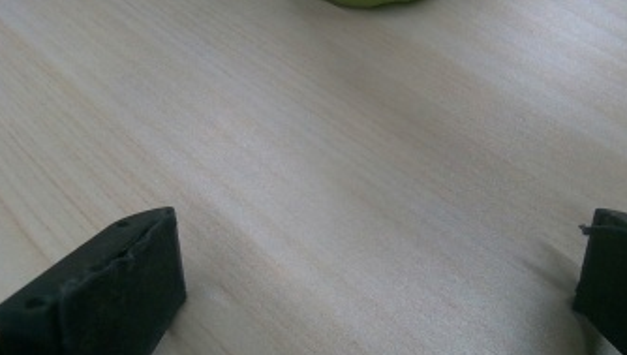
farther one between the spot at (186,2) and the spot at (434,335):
The spot at (186,2)
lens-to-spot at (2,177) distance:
119 millimeters
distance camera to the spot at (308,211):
107 millimeters
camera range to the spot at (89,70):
136 millimeters
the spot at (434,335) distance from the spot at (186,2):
135 millimeters
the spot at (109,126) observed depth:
125 millimeters
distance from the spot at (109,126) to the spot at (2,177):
31 millimeters
